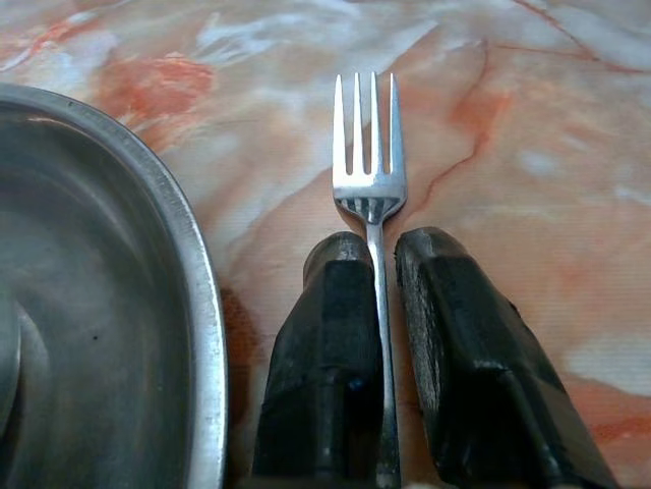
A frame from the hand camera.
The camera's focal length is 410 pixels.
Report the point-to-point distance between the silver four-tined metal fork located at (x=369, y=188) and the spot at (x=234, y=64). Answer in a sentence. The actual distance between the silver four-tined metal fork located at (x=369, y=188) and the spot at (x=234, y=64) is close to 3.8 in.
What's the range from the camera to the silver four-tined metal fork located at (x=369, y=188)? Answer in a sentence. The estimated depth of the silver four-tined metal fork located at (x=369, y=188) from the camera is 4.9 in.
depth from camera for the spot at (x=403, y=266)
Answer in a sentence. Relative to the camera, the spot at (x=403, y=266) sits at a depth of 4.2 in.
